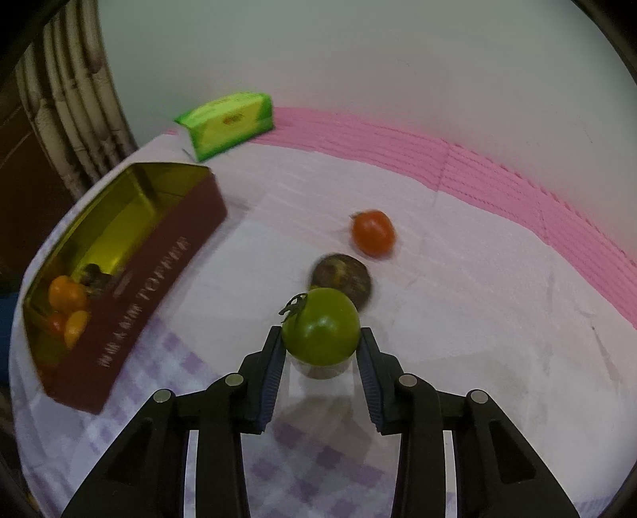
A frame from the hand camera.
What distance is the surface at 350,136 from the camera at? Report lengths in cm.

30.6 cm

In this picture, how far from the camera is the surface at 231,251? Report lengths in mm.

192 mm

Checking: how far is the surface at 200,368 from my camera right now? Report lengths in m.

0.136 m

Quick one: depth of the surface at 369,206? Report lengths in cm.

21.7 cm

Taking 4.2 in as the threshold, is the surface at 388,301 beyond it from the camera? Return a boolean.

true

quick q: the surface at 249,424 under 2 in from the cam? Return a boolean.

false

